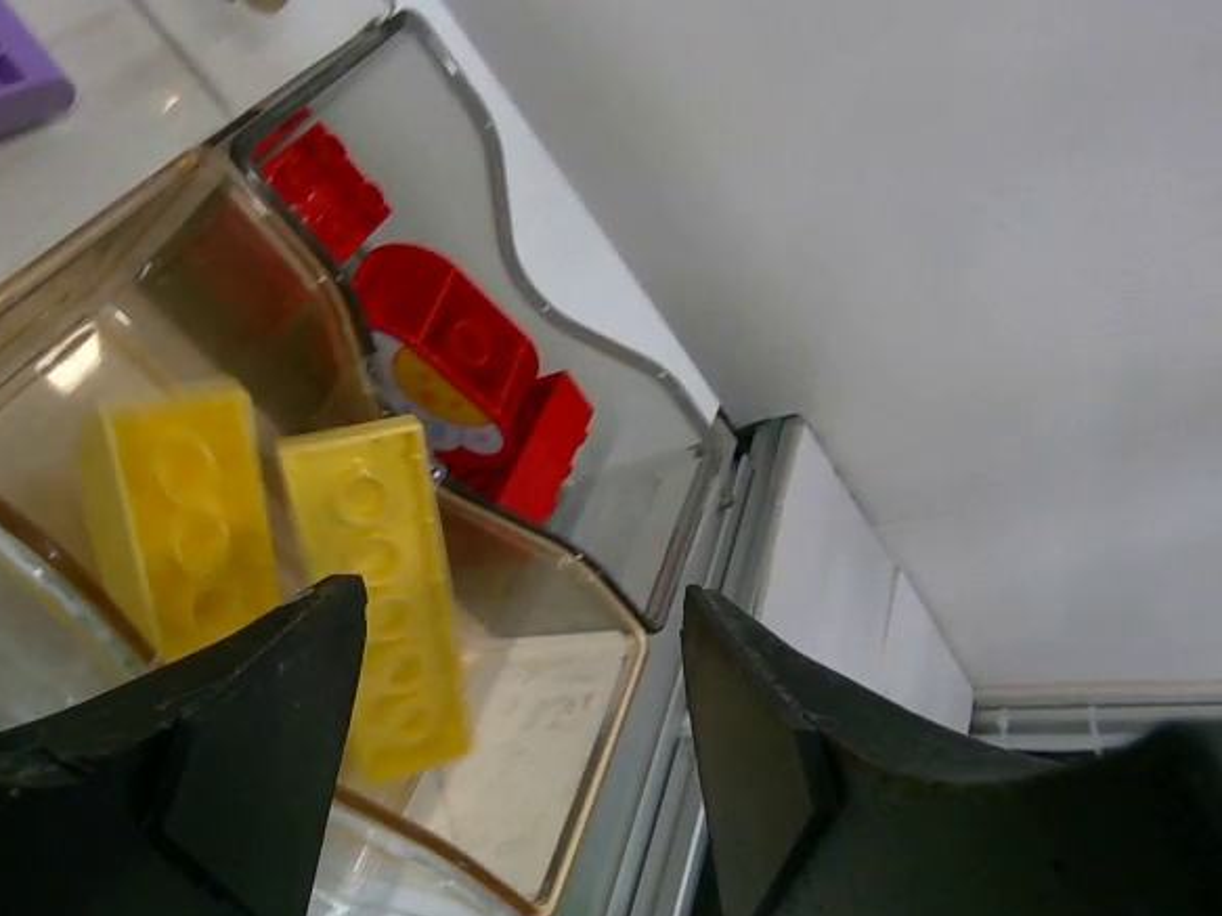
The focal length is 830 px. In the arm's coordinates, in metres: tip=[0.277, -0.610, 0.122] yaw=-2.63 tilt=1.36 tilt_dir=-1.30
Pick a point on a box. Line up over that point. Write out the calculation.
Box: pixel (504, 210)
Where the gripper would land: (263, 664)
Error right in the picture ≈ 0.027 m
Error up in the picture ≈ 0.128 m
Picture right, in the arm's axes = (cos(yaw), sin(yaw)) = (cos(-2.63), sin(-2.63)) = (-0.872, -0.490)
Picture up, in the arm's axes = (-sin(yaw), cos(yaw)) = (0.490, -0.872)
Move = error right × picture right + error up × picture up = 0.027 × (-0.872, -0.490) + 0.128 × (0.490, -0.872) = (0.039, -0.125) m
New position = tip + move = (0.277, -0.610) + (0.039, -0.125) = (0.316, -0.735) m
Distance to move = √(0.039² + (-0.125)²) = 0.131 m
Lined up before moving (within 0.02 m)? 0.131 ≥ 0.02, so no
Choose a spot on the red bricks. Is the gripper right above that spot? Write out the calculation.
Red bricks: pixel (453, 336)
Where the gripper would land: (263, 664)
Error right in the picture ≈ 0.019 m
Error up in the picture ≈ 0.085 m
Picture right, in the arm's axes = (cos(yaw), sin(yaw)) = (cos(-2.63), sin(-2.63)) = (-0.872, -0.490)
Picture up, in the arm's axes = (-sin(yaw), cos(yaw)) = (0.490, -0.872)
Move = error right × picture right + error up × picture up = 0.019 × (-0.872, -0.490) + 0.085 × (0.490, -0.872) = (0.025, -0.083) m
New position = tip + move = (0.277, -0.610) + (0.025, -0.083) = (0.302, -0.693) m
Distance to move = √(0.025² + (-0.083)²) = 0.087 m
Lined up (within 0.02 m)? 0.087 ≥ 0.02, so no
